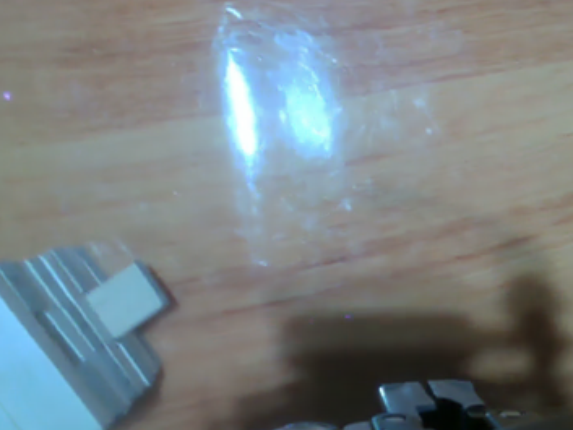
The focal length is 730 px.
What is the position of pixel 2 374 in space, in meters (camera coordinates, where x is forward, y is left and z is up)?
(0.268, 0.103, -0.058)

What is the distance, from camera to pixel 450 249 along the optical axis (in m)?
0.39

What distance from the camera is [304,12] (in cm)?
38.4

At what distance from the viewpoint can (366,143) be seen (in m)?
0.39

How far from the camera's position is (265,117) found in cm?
38.5

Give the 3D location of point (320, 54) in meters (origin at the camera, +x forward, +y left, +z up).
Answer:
(0.385, -0.018, 0.083)

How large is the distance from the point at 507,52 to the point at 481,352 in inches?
6.23

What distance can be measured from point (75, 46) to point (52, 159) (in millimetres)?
60

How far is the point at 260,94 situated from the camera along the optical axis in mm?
385

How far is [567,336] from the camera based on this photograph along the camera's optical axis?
0.39 metres

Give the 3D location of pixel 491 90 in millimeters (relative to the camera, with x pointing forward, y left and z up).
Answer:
(385, -107, 65)

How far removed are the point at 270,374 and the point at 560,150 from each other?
193 millimetres

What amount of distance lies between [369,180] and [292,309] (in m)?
0.08

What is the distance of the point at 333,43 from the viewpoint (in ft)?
1.26

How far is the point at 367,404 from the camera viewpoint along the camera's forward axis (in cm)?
38.6

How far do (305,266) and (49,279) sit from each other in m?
0.13

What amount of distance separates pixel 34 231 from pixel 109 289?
73 mm

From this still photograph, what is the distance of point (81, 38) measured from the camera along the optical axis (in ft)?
1.26
